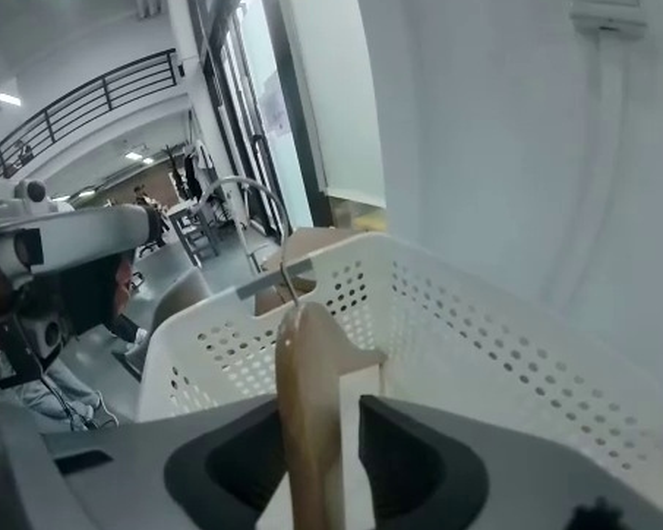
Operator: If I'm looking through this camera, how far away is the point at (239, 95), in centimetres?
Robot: about 168.4 centimetres
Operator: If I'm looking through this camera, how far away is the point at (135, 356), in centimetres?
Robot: about 61.5 centimetres
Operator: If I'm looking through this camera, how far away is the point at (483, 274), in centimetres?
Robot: about 34.2 centimetres
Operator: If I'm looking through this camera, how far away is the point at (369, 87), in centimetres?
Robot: about 75.6 centimetres
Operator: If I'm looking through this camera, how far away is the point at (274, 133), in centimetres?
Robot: about 161.3 centimetres
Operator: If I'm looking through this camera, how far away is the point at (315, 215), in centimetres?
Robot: about 154.0 centimetres
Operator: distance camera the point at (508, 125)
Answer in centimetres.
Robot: about 22.0 centimetres
